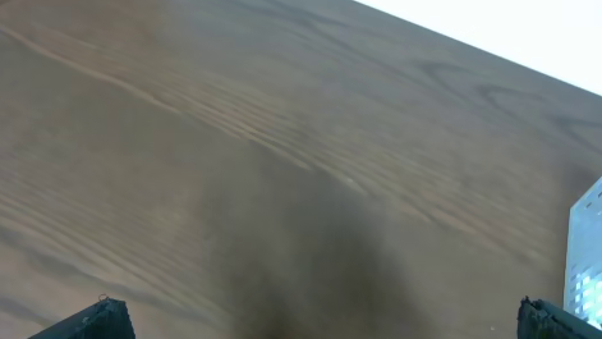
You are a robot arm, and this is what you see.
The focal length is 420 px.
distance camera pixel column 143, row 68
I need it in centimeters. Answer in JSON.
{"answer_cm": 50.0}

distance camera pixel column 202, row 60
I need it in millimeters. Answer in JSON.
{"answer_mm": 522}

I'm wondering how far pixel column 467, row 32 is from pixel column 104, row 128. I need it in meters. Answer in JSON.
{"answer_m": 0.510}

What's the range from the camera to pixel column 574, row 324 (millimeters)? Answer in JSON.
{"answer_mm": 74}

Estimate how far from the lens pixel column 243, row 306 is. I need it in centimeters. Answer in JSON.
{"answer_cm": 34.6}

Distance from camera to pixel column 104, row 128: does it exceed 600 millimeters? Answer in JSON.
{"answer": false}

